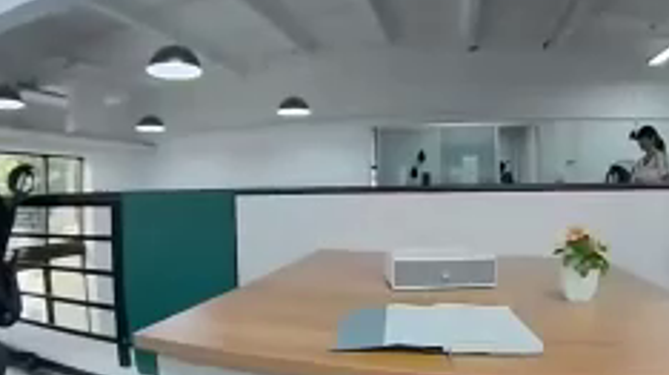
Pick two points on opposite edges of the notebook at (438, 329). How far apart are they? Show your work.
Actual span ≈ 30.8 cm
Opposite edges: (338, 329), (527, 329)
Span in pixels = 527 - 338 = 189 px
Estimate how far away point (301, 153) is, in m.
6.57
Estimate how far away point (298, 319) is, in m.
0.77
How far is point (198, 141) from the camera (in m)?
6.58
